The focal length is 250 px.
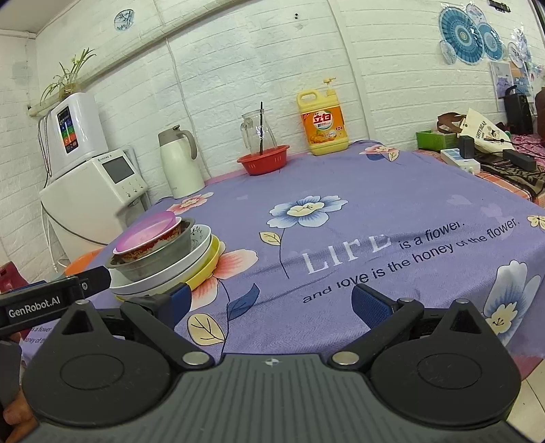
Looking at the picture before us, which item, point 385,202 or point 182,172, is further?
point 182,172

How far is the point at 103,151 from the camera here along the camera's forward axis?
82.3 centimetres

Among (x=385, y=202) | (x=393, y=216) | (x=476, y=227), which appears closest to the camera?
(x=476, y=227)

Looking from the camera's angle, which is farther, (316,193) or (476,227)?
(316,193)

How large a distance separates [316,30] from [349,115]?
1.213 feet

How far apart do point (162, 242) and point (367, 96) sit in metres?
0.928

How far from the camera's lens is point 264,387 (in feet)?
0.152

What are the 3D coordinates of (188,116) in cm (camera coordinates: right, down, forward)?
(-33.1, -41.3, 90.5)

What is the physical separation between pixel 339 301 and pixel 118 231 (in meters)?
0.886

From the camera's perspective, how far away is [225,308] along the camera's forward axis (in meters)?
0.246

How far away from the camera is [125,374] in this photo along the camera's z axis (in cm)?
4.4

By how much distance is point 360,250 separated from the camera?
0.268 metres

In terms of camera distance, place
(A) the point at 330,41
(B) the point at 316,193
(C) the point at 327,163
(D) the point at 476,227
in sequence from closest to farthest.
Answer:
(D) the point at 476,227
(B) the point at 316,193
(C) the point at 327,163
(A) the point at 330,41

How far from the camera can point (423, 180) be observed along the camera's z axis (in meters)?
0.401

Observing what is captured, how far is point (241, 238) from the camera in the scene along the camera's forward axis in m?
0.399

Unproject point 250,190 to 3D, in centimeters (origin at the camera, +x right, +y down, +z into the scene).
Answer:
(-5.7, -8.3, 66.7)

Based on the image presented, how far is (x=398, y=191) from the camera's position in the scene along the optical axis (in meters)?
0.392

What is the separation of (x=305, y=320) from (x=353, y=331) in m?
0.044

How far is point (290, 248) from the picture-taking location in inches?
12.86

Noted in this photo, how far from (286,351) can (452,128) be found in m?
0.971

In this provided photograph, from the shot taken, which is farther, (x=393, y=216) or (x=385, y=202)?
(x=385, y=202)

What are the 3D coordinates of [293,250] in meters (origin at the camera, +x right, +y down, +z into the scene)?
(0.026, 0.037, 0.320)

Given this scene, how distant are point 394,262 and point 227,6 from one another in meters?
1.062
